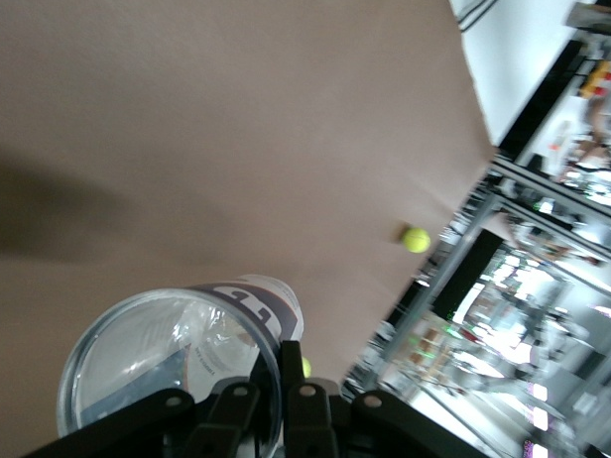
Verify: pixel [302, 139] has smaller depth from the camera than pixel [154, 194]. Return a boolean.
false
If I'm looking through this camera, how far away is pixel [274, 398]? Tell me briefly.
I'd estimate 12.9 centimetres.
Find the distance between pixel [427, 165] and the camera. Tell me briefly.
Somewhere near 88.9 centimetres.
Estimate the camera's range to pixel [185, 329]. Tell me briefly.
That's 19.3 centimetres.
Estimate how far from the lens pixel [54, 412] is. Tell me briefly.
44.6 centimetres from the camera.
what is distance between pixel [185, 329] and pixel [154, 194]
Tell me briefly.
My estimate is 23.3 centimetres.
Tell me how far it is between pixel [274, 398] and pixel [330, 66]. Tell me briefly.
43.3 centimetres or so.
